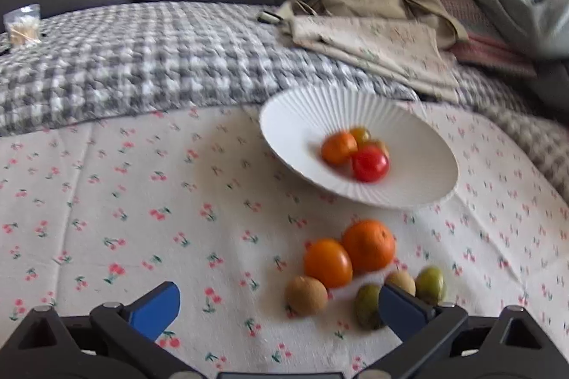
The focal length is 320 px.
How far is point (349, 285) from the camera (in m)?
0.235
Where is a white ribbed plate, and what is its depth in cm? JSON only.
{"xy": [296, 120], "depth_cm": 34.6}
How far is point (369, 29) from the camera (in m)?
0.558
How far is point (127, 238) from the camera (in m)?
0.238
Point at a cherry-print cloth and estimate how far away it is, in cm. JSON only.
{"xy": [74, 218], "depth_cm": 24.1}
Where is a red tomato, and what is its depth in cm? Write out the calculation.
Position in the image: (370, 162)
Endpoints: (357, 152), (382, 177)
Apparent span = sqrt((382 - 357)^2 + (177 - 152)^2) = 35 px
Actual span: about 3.5 cm
Distance = focal length * actual span / apparent span = 320 * 3.5 / 35 = 32.0 cm
